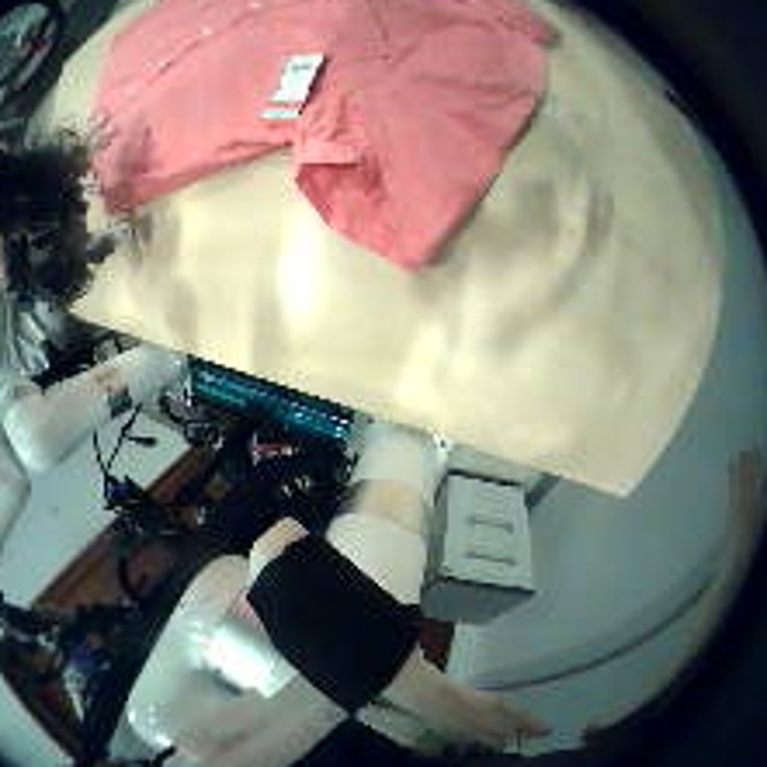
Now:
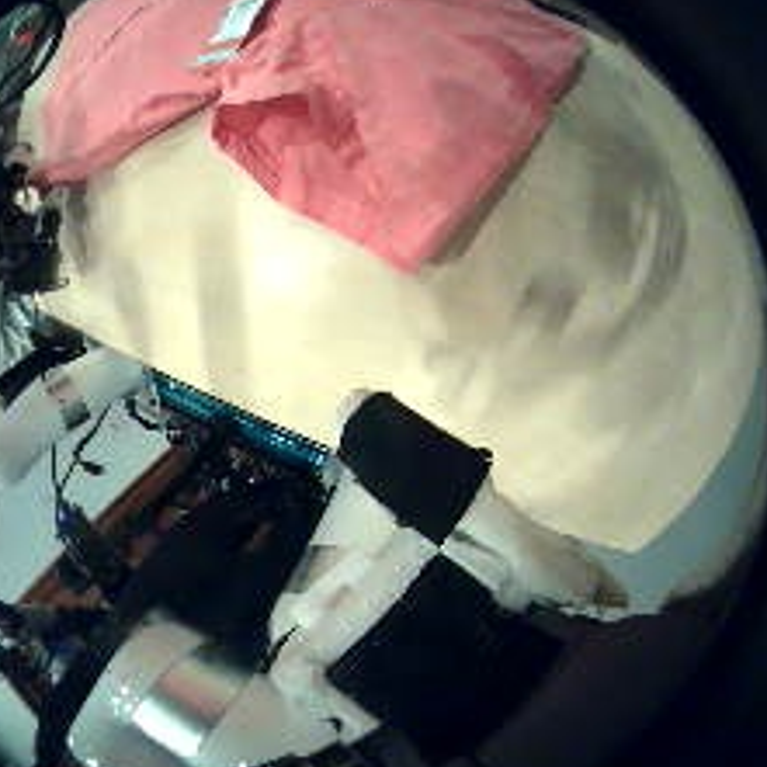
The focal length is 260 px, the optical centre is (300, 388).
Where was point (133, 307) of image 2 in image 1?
[185, 305]
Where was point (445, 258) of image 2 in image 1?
[437, 263]
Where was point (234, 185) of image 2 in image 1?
[290, 211]
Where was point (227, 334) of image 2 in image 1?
[275, 324]
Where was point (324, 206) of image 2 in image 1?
[360, 231]
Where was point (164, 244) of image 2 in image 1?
[225, 253]
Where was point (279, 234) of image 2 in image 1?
[324, 248]
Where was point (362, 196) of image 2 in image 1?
[384, 224]
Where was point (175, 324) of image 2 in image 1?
[227, 318]
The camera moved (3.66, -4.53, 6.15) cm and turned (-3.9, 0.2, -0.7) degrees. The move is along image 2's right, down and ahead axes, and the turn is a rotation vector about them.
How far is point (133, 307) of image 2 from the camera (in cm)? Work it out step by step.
In image 1: (185, 305)
Lens distortion: too large to triangulate
Depth ≈ 26.8 cm
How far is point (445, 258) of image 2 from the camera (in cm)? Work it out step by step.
In image 1: (437, 263)
Lens distortion: too large to triangulate
Depth ≈ 12.0 cm
